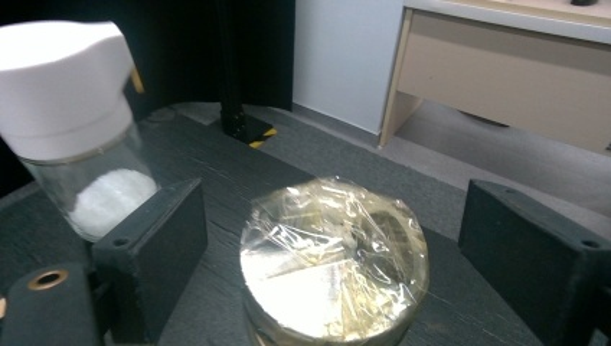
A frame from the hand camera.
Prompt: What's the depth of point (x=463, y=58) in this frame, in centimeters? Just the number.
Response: 128.2

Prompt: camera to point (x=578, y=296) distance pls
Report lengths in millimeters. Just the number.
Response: 65

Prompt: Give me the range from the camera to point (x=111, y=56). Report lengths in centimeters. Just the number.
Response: 14.1

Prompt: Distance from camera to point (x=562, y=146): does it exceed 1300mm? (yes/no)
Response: yes

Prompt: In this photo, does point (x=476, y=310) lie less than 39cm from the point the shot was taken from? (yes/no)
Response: yes

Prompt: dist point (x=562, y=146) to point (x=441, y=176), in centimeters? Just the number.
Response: 80.4

